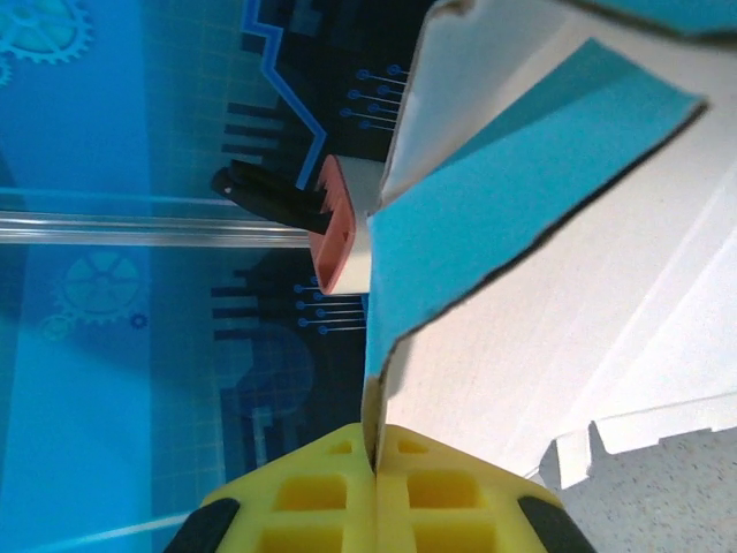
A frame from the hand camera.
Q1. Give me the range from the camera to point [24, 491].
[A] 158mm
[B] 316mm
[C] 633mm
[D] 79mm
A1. [C] 633mm

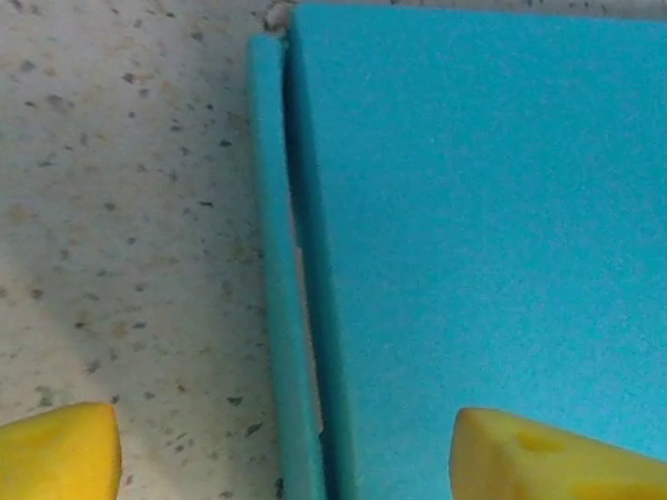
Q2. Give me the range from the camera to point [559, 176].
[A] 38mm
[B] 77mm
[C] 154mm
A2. [C] 154mm

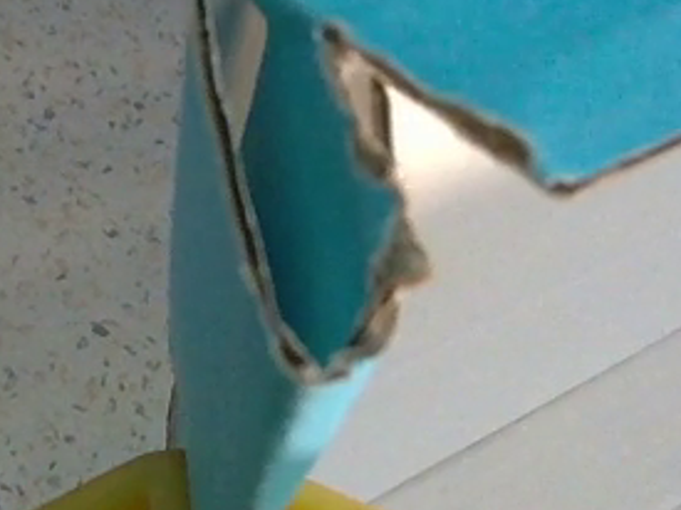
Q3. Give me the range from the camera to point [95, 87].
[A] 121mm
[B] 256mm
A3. [B] 256mm

